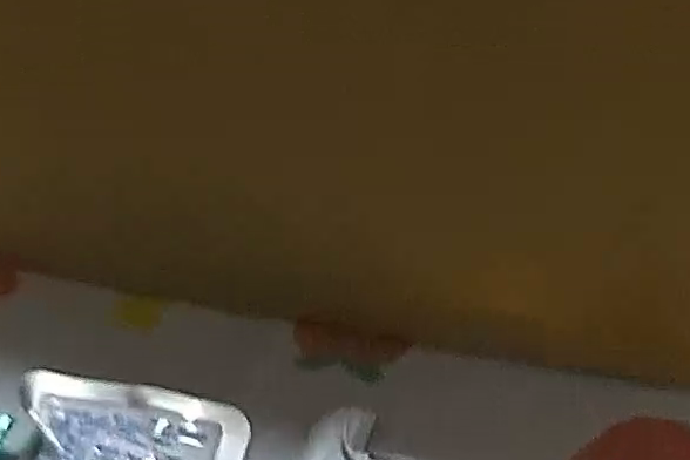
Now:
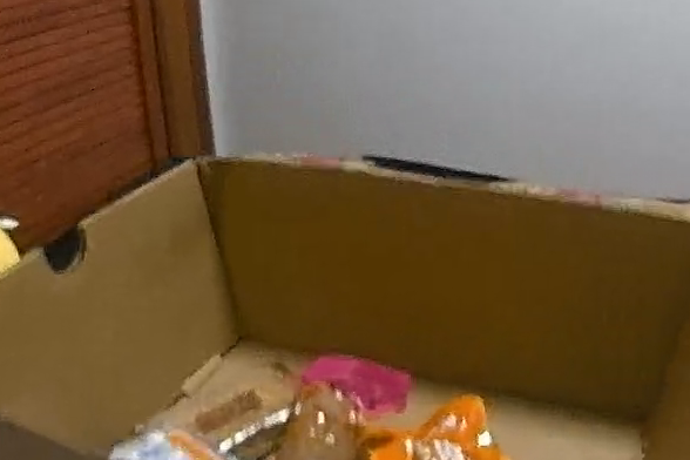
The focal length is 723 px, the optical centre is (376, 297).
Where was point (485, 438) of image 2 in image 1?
hidden
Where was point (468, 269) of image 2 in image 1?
out of view
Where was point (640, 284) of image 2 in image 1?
out of view
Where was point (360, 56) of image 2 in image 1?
out of view
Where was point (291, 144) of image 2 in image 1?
out of view
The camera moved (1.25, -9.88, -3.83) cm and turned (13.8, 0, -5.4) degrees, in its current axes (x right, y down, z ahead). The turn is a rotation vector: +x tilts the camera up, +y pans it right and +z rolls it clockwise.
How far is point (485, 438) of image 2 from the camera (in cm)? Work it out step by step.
In image 1: hidden, so can't triangulate
Depth ≈ 35.1 cm
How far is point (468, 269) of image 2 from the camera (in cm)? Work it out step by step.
In image 1: out of view, so can't triangulate
Depth ≈ 38.8 cm
